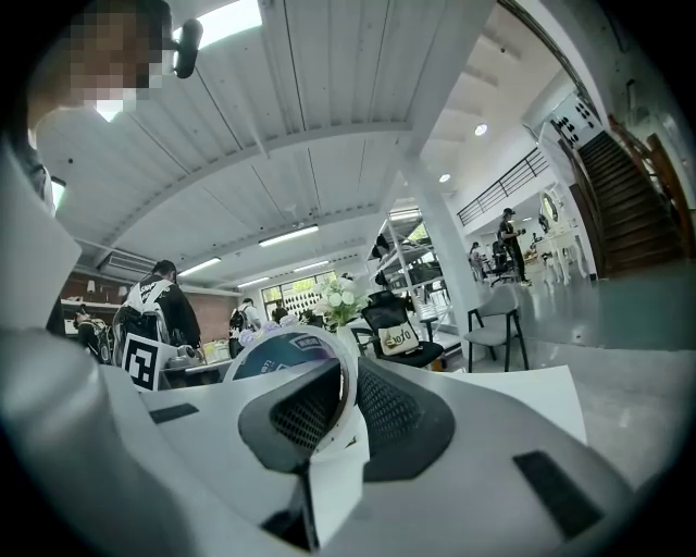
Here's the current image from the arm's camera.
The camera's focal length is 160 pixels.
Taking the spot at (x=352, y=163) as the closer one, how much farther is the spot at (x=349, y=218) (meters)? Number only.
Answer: 1.19
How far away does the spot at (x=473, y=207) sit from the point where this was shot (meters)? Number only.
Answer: 5.75
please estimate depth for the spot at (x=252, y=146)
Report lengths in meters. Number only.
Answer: 1.34
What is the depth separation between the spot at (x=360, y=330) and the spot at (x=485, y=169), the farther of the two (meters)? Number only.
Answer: 2.04
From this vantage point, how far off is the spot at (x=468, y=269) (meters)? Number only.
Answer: 1.57
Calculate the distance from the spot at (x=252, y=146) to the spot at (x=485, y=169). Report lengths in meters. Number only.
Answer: 7.23
